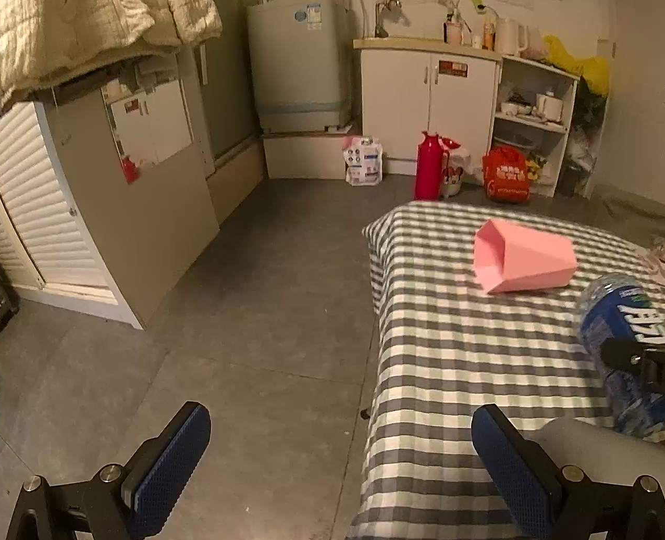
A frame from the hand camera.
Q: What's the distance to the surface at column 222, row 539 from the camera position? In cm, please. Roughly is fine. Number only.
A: 46
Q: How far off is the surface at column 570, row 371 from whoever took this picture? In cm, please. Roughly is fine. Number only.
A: 20
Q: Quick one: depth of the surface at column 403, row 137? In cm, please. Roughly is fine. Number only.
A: 162
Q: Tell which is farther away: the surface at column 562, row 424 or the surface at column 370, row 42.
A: surface at column 370, row 42
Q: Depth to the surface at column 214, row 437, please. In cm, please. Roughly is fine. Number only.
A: 66
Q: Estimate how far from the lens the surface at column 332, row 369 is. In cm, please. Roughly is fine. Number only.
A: 80
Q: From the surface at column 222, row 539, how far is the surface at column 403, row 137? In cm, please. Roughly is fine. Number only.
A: 183
